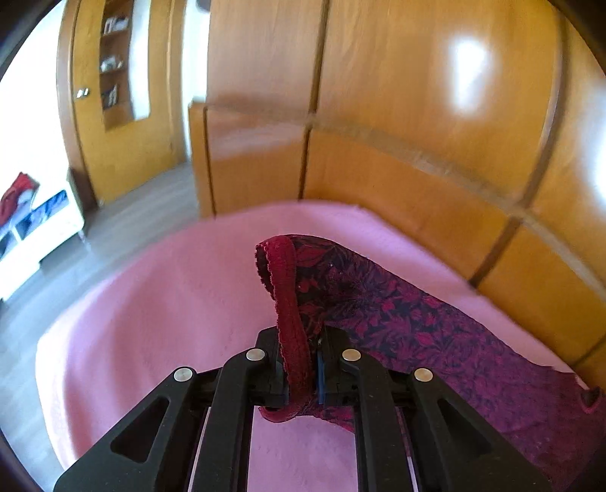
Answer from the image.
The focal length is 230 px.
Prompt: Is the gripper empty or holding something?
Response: The gripper is holding a piece of dark red and purple patterned cloth.

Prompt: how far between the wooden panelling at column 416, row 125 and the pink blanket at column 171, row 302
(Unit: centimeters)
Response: 37.2

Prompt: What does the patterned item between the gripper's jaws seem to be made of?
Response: Fabric with lace-like trim

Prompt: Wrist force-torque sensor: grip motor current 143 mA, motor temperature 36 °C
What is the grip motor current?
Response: 143 mA

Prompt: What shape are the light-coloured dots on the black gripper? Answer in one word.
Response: Round

